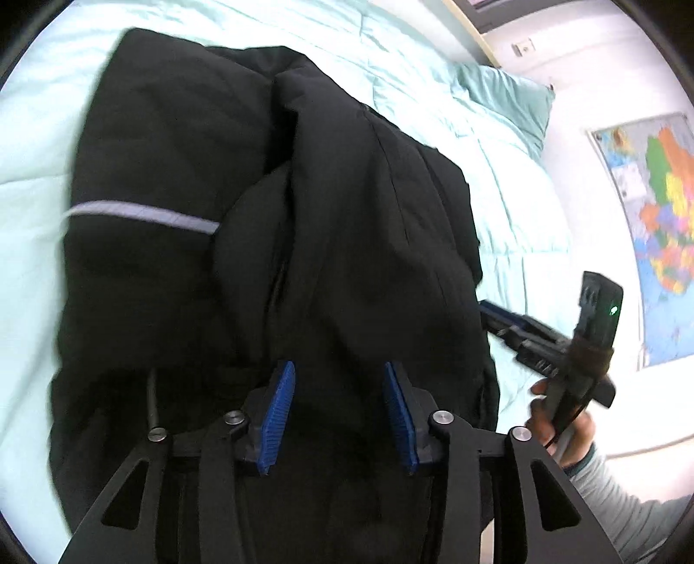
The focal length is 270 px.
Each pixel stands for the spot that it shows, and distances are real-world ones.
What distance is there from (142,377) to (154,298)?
42 millimetres

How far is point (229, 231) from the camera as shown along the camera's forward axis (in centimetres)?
12.6

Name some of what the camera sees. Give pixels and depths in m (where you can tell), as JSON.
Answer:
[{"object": "pillow", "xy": [508, 96], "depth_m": 0.562}, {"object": "coloured wall map", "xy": [655, 226]}]

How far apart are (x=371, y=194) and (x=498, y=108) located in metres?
0.866

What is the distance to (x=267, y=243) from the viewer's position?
0.139m

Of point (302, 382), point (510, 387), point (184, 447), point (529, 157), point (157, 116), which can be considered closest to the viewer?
point (184, 447)

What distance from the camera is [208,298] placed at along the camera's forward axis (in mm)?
128

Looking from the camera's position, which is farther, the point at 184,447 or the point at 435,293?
the point at 435,293

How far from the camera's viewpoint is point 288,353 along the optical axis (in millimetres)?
152

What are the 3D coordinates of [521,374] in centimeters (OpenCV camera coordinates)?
(45.6, 20.5, 54.3)

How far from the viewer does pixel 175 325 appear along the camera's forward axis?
116mm

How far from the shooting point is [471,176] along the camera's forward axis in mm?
543

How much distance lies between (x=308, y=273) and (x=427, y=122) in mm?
554

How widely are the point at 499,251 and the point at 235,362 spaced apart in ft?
1.934

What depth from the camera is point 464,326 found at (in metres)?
0.168

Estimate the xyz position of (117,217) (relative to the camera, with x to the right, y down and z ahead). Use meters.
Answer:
(-0.115, -0.039, 0.096)

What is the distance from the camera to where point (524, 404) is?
1.704 feet

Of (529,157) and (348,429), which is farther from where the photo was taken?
(529,157)
